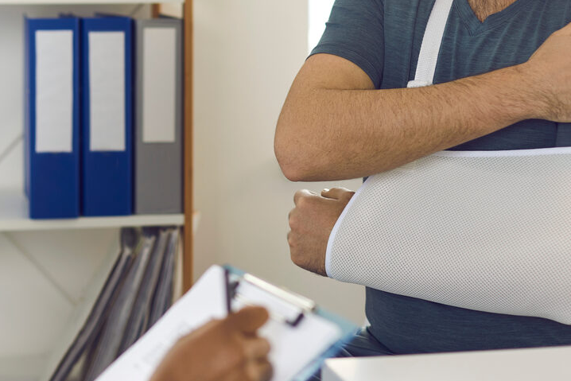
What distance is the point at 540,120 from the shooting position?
4.00 ft

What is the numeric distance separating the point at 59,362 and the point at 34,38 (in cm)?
60

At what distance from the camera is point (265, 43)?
189cm

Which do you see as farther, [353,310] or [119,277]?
[353,310]

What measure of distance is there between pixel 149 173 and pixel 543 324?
2.49ft

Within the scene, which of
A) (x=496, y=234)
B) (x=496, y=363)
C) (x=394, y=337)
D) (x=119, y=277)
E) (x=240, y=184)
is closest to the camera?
(x=496, y=363)

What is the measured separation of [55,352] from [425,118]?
3.31ft

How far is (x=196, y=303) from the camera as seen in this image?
2.46 ft

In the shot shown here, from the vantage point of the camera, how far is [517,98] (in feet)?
3.70

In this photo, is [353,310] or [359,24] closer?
[359,24]

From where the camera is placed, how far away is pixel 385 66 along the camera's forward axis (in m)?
1.32

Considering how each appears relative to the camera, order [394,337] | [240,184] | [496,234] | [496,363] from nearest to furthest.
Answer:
[496,363]
[496,234]
[394,337]
[240,184]

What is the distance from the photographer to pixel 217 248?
1959 mm

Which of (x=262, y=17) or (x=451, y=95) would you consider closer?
(x=451, y=95)

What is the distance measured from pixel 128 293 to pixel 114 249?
8.3 inches

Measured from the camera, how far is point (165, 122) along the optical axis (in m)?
1.58

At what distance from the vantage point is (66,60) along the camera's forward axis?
1516 millimetres

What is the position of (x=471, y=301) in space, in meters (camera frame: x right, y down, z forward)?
(0.23, 0.14, 1.10)

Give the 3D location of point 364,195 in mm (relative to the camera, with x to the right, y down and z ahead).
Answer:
(103, 6, 1132)

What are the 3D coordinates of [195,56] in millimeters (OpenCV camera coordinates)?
(-198, -294, 1875)

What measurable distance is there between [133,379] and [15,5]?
4.03 ft

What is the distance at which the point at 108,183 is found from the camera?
158 cm

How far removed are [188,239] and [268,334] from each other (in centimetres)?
100
